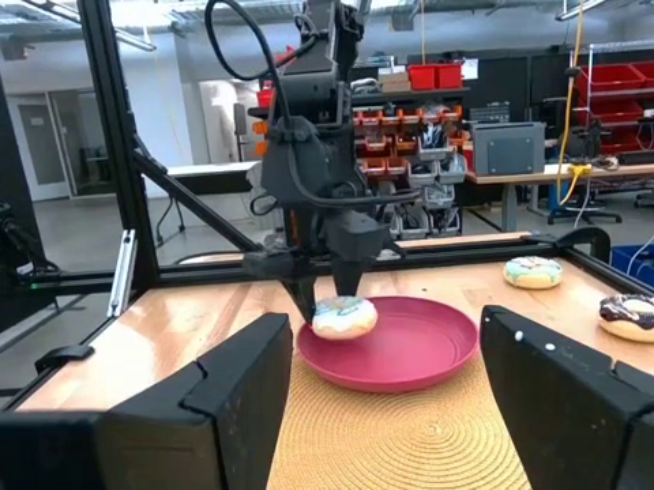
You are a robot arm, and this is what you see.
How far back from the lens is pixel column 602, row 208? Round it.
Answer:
Close to 11 feet.
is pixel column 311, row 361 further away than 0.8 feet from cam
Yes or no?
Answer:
yes
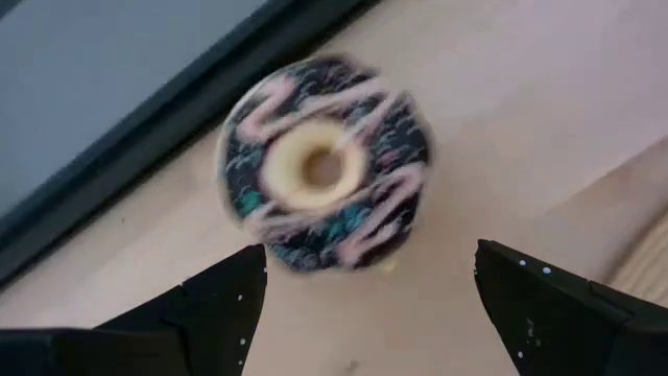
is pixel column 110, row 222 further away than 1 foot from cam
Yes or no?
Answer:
no
